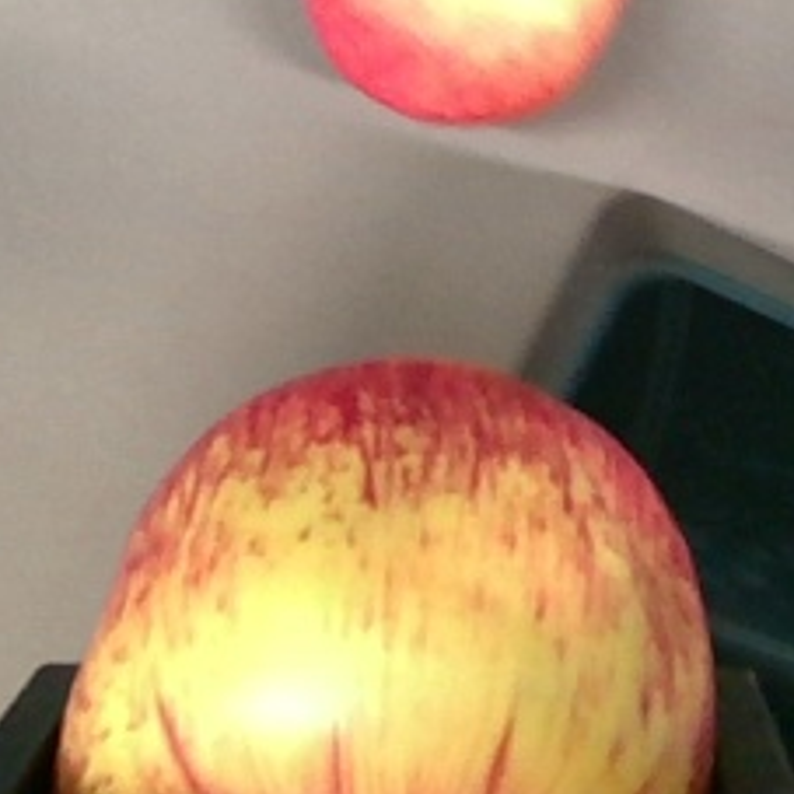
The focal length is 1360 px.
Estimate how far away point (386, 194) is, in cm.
39.1
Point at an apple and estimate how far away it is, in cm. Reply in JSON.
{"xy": [383, 767], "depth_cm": 11.6}
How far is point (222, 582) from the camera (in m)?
0.125
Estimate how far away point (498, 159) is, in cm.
38.8
